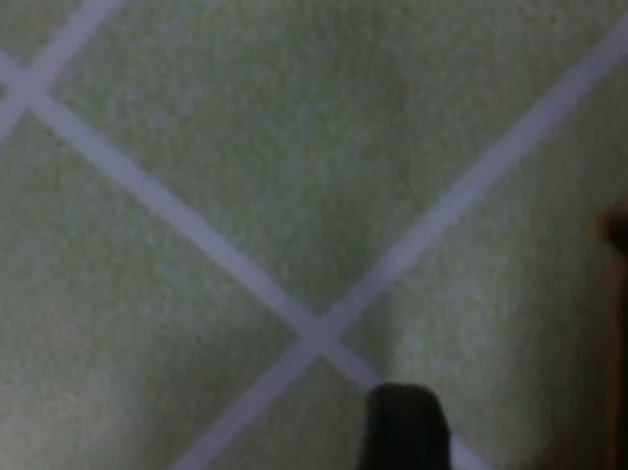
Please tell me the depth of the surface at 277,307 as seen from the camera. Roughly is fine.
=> ~13 cm
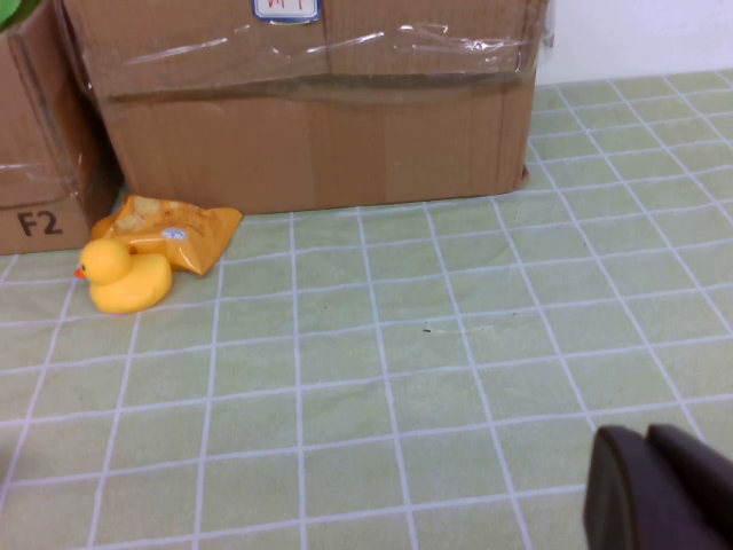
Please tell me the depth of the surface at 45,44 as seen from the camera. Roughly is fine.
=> ~42 cm
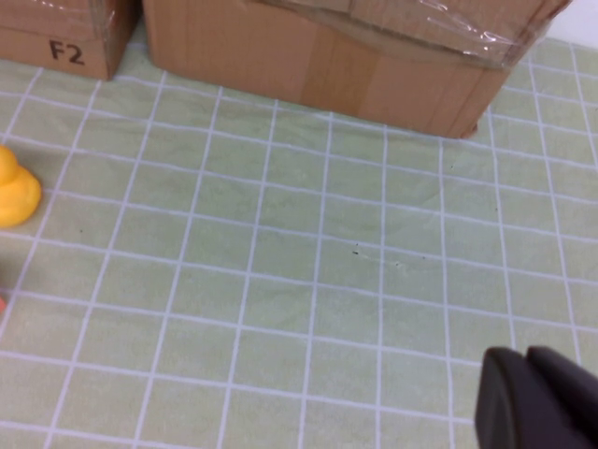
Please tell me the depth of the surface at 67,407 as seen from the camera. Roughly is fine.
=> ~35 cm
